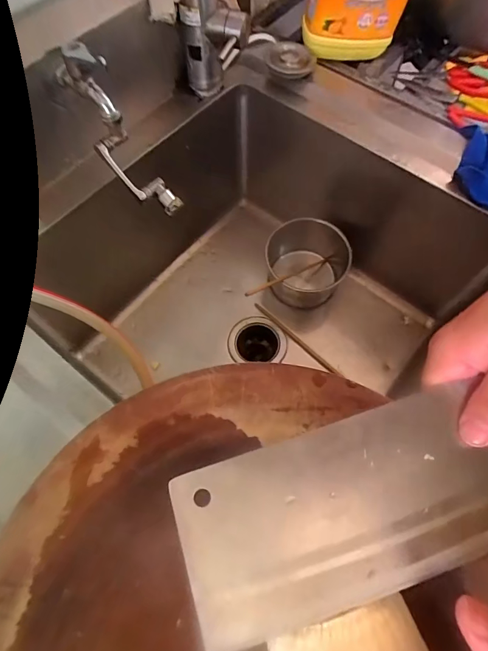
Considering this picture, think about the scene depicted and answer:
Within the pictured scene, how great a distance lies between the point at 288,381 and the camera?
0.35 m

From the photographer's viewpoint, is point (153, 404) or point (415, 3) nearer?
point (153, 404)

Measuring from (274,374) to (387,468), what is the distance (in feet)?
0.46

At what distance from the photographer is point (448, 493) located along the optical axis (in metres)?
0.23

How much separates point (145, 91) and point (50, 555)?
1.973 feet

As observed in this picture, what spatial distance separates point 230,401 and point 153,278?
52.2 centimetres

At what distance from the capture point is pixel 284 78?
63.9cm

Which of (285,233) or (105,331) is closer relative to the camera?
(105,331)

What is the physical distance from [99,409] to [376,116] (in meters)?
0.58

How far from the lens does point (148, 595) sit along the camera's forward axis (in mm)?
286

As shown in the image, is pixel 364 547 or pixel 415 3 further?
pixel 415 3

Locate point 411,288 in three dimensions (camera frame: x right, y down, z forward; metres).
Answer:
(0.325, -0.072, 0.754)

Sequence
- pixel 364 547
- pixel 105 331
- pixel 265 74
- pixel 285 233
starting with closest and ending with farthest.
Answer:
pixel 364 547 < pixel 105 331 < pixel 265 74 < pixel 285 233

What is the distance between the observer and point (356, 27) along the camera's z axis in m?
0.63

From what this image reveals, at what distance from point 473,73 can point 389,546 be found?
762mm

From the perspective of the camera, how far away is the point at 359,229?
742mm

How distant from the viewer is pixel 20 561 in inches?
11.60

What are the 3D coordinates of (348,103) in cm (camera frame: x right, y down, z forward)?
(16.7, -35.3, 61.6)

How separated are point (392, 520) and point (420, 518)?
1.6 cm

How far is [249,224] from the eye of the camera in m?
0.91

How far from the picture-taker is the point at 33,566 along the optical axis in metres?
0.29

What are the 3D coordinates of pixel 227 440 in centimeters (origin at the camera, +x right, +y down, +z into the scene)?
(-1.4, 9.7, 32.6)

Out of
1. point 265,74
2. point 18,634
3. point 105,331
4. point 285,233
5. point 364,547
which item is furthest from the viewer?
point 285,233
